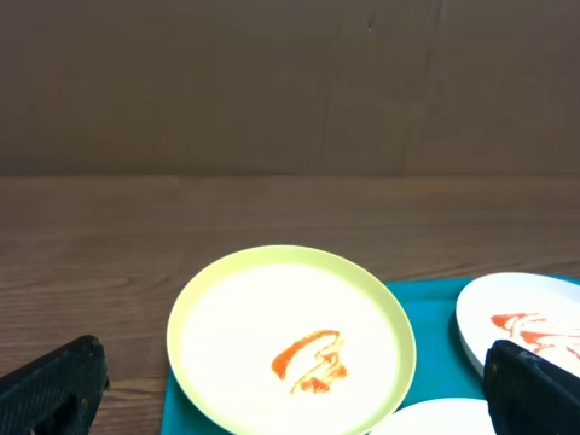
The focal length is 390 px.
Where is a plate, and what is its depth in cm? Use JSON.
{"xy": [291, 352], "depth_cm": 29.7}
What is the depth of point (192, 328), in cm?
29.8
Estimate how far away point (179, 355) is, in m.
0.271
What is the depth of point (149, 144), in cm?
58.3
